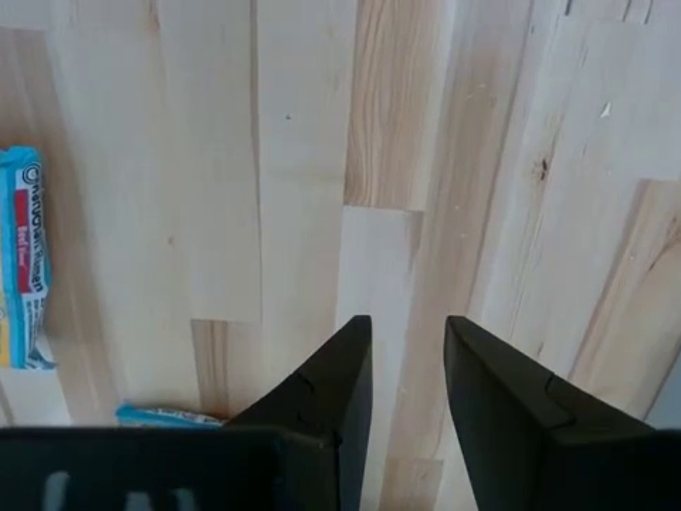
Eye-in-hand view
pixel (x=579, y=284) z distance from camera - 26.4 centimeters
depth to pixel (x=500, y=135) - 22.6 centimeters
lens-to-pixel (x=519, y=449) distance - 6.4 centimeters
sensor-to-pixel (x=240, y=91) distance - 22.2 centimeters
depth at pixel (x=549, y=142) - 22.6 centimeters
